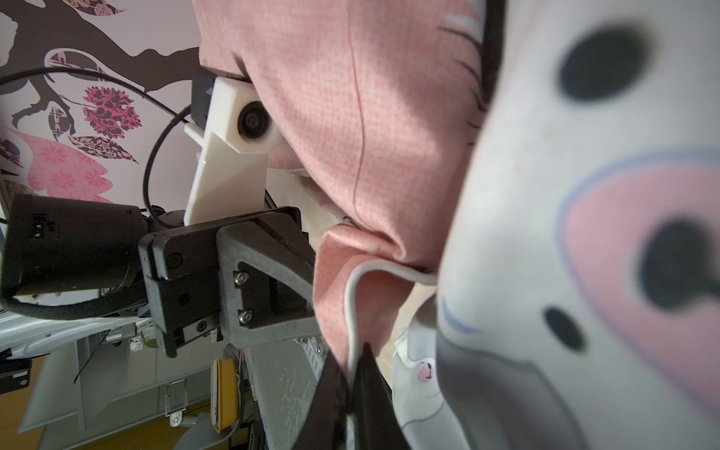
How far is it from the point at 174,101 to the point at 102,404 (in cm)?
86.4

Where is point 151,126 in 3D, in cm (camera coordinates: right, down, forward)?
(-39.3, -17.1, 49.0)

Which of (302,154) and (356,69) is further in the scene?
(302,154)

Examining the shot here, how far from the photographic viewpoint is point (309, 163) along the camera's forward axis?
3.69 inches

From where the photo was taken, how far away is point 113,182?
0.494 m

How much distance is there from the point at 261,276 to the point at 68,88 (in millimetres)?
547

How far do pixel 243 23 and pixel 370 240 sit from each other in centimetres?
9.3

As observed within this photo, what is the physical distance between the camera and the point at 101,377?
0.740 metres

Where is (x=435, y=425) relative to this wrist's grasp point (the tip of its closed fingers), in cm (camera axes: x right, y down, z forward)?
(4.3, 5.0, 3.8)

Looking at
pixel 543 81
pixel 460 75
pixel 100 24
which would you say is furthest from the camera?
pixel 100 24

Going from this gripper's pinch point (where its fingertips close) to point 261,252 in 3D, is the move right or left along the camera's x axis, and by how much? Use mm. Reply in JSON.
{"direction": "left", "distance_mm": 48}

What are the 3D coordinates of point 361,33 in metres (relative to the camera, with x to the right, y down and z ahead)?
(0.002, -0.047, 0.068)

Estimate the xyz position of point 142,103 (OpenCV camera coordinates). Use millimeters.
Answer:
(-394, -203, 470)

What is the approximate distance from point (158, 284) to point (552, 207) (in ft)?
0.536

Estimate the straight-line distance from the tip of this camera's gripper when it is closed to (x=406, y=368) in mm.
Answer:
101

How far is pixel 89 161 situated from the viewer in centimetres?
46.4

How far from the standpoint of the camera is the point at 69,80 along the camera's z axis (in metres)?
0.410

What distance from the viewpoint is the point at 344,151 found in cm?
8.4

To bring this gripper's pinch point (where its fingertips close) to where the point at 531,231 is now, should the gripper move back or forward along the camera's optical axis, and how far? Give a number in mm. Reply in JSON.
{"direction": "back", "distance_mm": 43}

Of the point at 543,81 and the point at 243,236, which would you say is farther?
the point at 243,236

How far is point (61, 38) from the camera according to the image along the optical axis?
1.276 ft

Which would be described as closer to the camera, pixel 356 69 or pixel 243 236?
pixel 356 69

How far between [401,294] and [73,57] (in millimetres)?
623

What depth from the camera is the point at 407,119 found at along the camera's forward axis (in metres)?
0.069

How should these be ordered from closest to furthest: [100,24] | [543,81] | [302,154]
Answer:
[543,81]
[302,154]
[100,24]

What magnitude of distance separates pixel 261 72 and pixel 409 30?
0.060m

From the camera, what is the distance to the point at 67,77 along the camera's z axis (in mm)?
408
